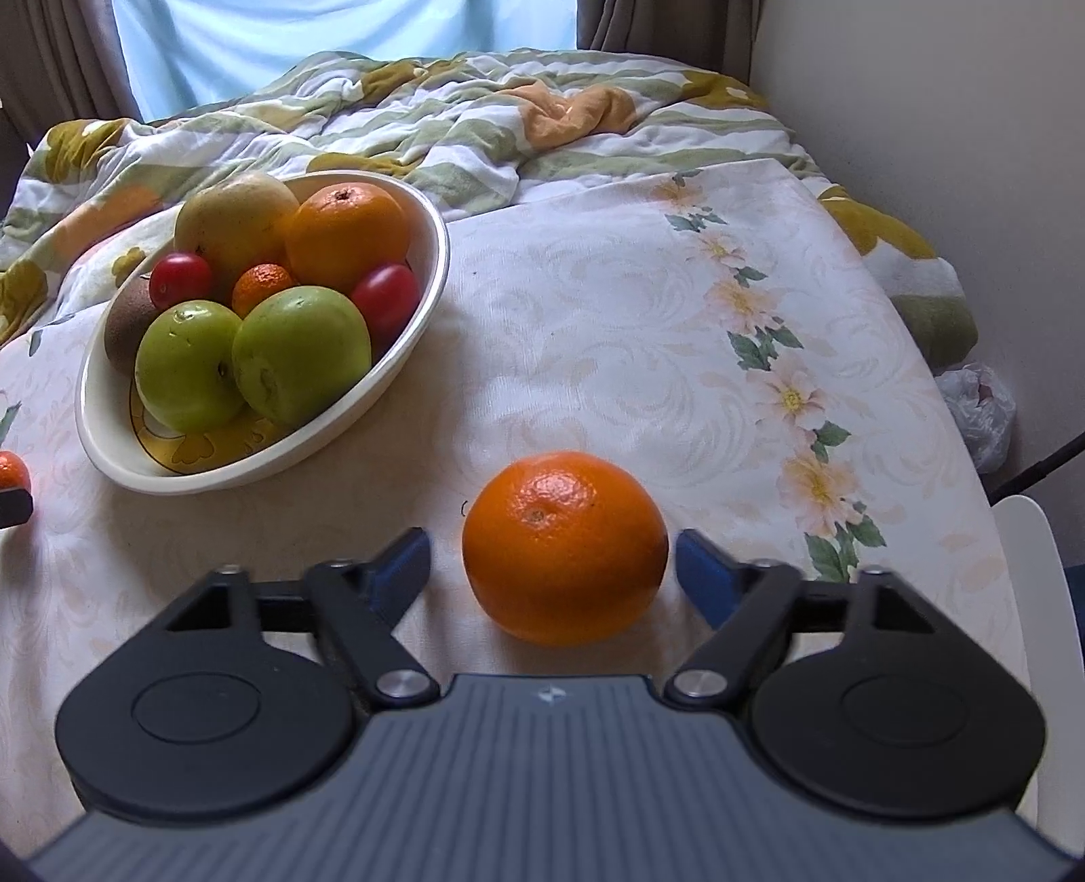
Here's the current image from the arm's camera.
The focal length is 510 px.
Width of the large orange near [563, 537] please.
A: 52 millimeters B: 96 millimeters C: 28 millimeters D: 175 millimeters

A

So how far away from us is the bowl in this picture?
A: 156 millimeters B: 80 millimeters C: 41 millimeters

A

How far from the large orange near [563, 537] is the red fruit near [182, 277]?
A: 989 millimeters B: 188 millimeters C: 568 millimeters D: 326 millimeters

B

